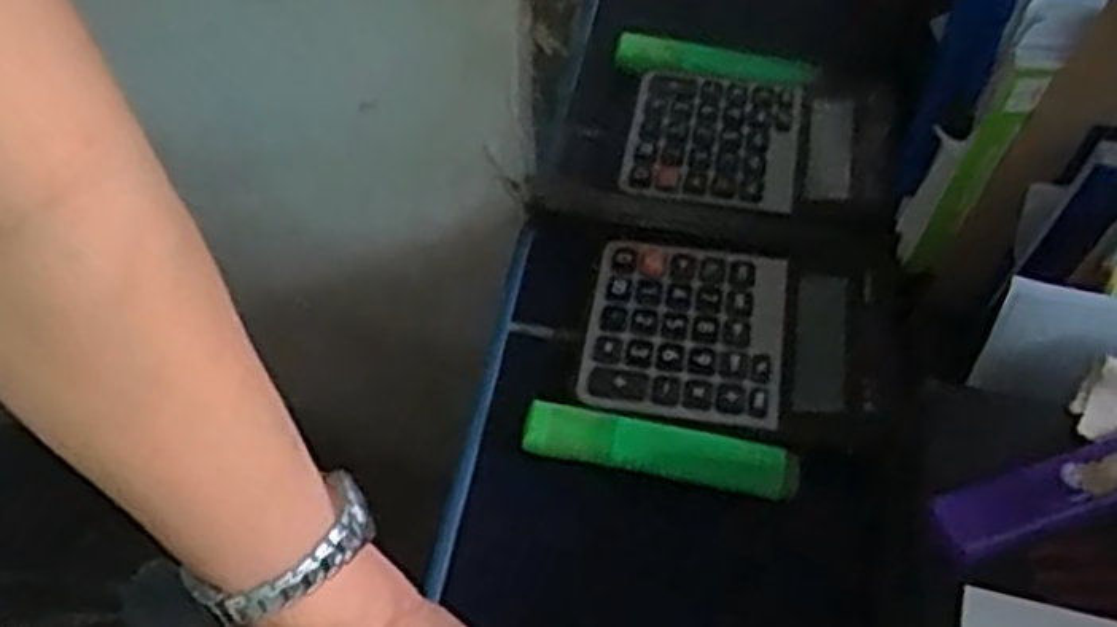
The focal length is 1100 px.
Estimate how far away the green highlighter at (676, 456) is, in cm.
47.4
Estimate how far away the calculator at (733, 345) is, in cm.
50.4
